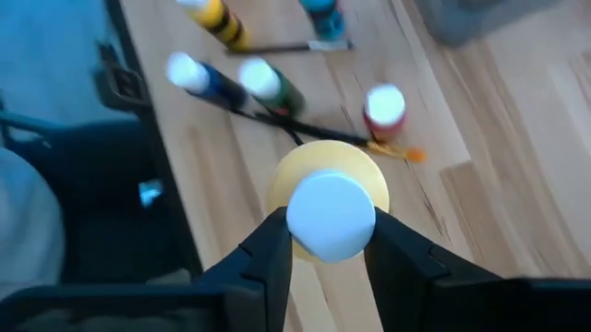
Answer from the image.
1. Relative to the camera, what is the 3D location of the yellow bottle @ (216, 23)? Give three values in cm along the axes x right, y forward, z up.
(-8.6, 29.8, 14.4)
